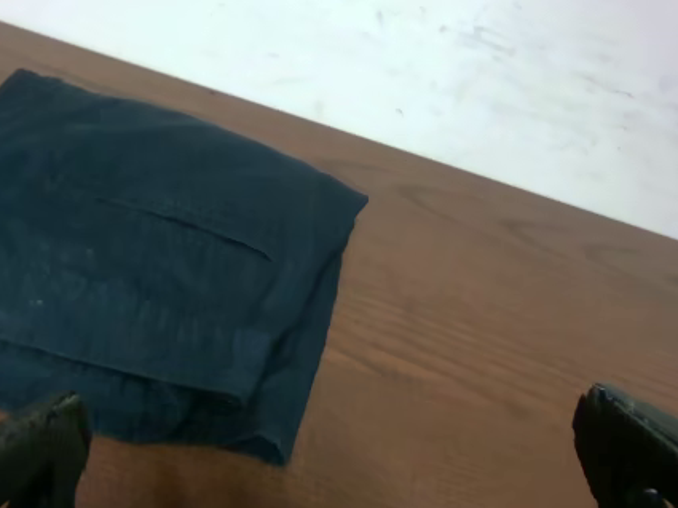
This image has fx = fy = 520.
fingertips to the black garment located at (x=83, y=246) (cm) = 22.1
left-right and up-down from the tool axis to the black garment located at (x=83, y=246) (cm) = left by 13.1; down by 5.5
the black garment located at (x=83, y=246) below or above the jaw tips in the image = above
